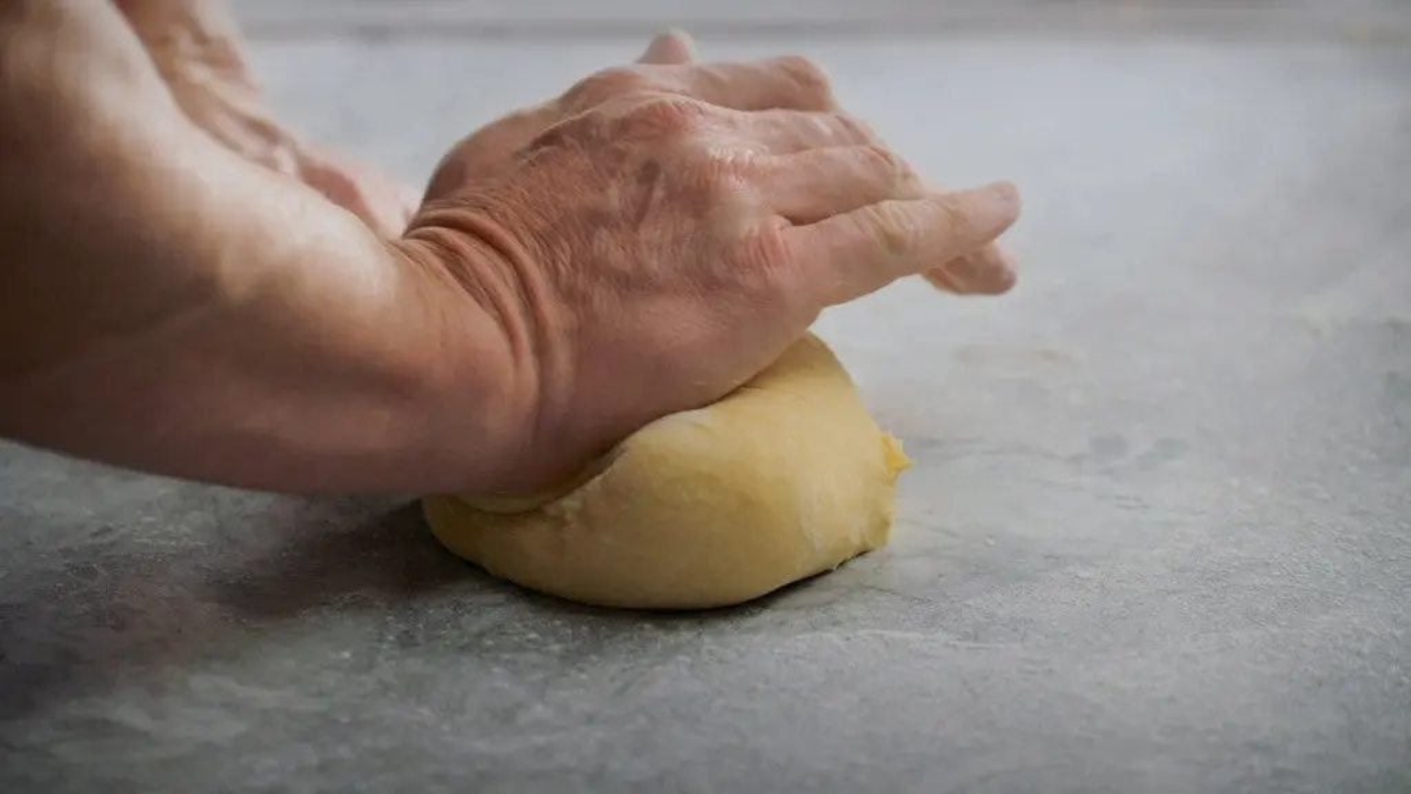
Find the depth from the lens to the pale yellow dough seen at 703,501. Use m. Around 0.666 meters.
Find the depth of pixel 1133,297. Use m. Around 0.928 meters.
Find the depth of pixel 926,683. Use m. Around 0.647 meters.
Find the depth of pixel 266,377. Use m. Around 0.621 meters.
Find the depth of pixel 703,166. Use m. Around 0.711 meters.
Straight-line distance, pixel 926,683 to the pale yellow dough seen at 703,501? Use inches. Around 3.3 inches.
